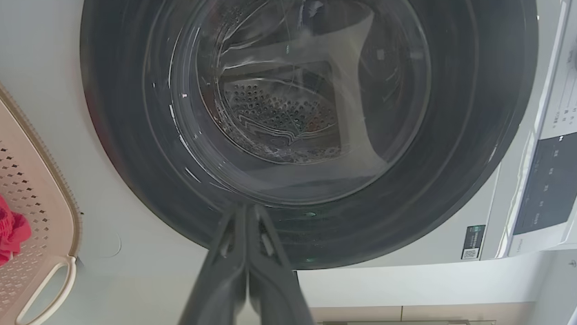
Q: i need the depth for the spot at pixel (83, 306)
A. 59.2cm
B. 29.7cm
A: A
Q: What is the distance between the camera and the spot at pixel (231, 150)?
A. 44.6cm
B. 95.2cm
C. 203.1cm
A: A
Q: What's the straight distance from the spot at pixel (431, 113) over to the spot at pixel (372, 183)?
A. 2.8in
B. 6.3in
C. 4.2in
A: C
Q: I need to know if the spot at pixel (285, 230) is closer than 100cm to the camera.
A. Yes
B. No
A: A
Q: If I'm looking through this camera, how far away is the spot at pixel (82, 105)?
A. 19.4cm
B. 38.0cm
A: B
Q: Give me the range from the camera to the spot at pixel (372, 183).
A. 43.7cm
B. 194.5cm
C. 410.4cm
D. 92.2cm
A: A
